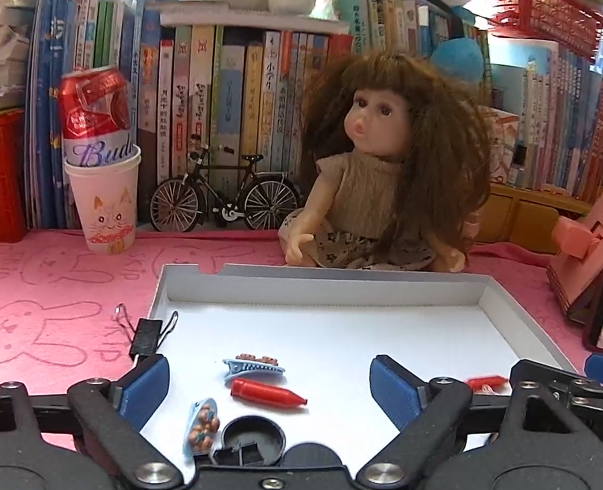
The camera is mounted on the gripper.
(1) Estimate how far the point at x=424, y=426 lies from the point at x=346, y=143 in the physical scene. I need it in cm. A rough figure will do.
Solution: 34 cm
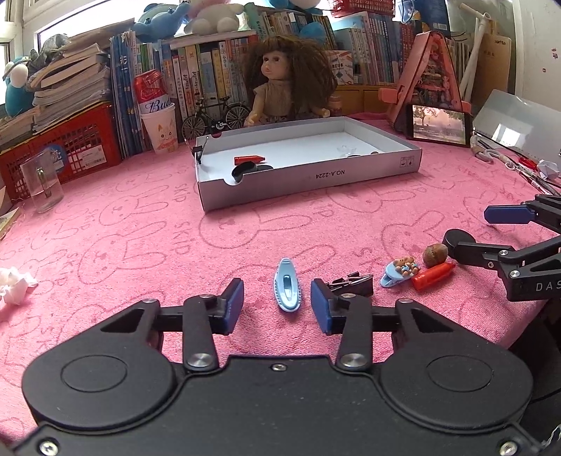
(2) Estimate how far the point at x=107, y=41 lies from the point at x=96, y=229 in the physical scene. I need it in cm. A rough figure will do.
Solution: 47 cm
